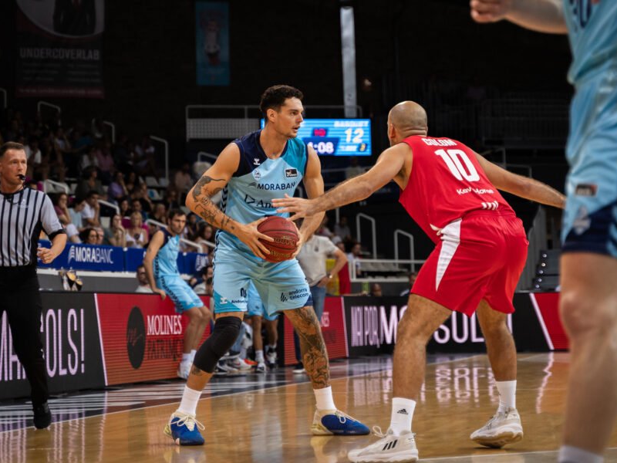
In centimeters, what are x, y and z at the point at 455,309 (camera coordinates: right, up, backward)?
(74, -39, -463)

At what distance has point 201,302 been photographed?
11377 millimetres

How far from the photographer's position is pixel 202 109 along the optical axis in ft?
90.1

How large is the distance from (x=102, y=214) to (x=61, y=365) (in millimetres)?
8752

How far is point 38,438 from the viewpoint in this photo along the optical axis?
5909 mm

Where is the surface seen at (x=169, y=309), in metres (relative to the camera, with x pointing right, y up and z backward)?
(-1.73, -0.97, -11.46)

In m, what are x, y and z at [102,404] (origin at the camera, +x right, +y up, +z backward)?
(-1.83, -1.54, -8.20)

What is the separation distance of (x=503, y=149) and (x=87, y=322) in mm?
17651

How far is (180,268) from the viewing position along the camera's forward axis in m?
15.1

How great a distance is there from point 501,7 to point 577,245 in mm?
885

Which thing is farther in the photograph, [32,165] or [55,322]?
[32,165]

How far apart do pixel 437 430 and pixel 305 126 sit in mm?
20610

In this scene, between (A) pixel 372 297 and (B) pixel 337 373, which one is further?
(A) pixel 372 297

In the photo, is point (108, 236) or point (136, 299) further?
point (108, 236)

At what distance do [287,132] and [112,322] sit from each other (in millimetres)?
5067

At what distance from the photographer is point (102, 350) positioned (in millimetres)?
9941

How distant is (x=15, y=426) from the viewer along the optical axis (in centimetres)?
666

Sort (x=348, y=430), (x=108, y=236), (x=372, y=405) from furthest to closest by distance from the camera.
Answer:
(x=108, y=236) > (x=372, y=405) > (x=348, y=430)

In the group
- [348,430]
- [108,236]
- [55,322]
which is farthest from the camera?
[108,236]

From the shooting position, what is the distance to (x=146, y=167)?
22.9 metres

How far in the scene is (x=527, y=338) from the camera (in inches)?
667

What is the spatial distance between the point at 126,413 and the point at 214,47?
1879 cm

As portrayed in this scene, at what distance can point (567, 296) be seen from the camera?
246 centimetres
